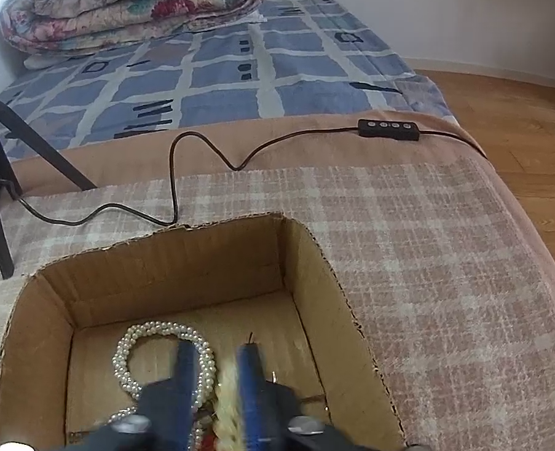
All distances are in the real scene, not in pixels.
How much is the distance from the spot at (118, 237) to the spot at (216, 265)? 4.9 in
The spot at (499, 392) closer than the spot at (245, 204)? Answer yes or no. Yes
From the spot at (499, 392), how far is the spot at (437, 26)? 61.3 in
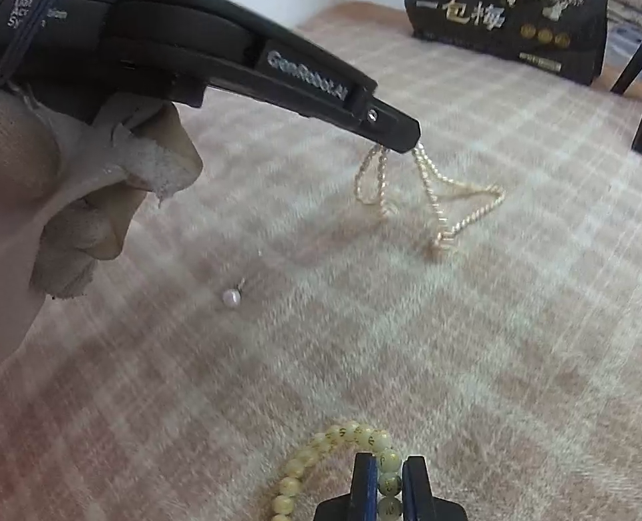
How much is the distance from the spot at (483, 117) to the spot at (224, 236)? 8.5 in
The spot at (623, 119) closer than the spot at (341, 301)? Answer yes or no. No
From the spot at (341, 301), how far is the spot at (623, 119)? 13.2 in
